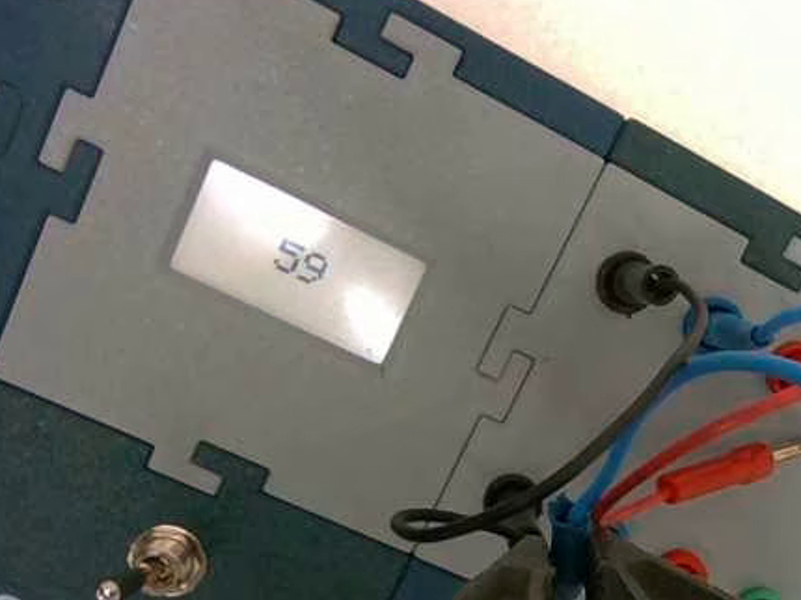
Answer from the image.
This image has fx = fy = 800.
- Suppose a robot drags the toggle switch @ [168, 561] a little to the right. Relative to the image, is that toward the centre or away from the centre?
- Toward the centre.
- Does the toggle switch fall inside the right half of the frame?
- No.
